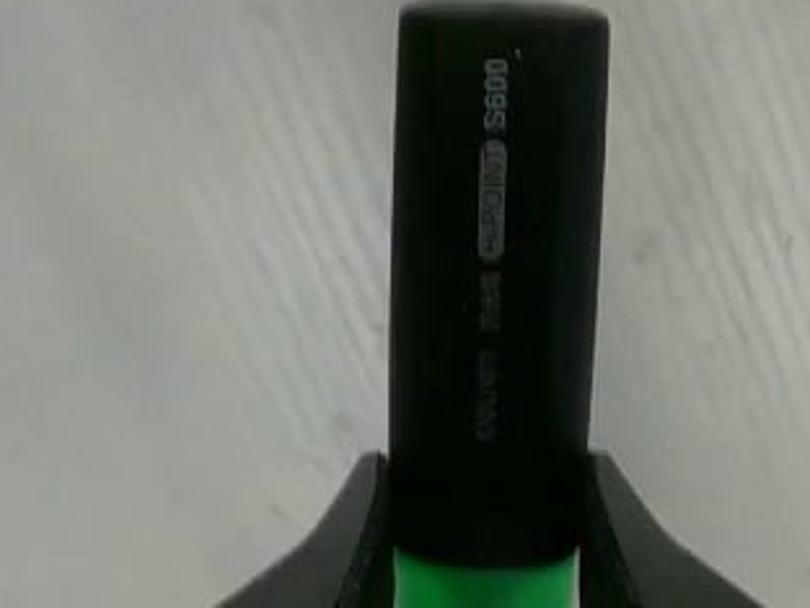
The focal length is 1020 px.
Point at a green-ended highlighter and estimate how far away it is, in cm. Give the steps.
Location: (498, 156)
Endpoints: (391, 359), (590, 367)
Span in the image = sqrt((590 - 391)^2 + (367 - 359)^2) = 199 px
Real span ≈ 2.5 cm
Depth = focal length * real span / span in the image = 1020 * 2.5 / 199 = 12.8 cm
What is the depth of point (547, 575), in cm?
13.1
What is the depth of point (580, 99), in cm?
11.7
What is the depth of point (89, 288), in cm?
19.4
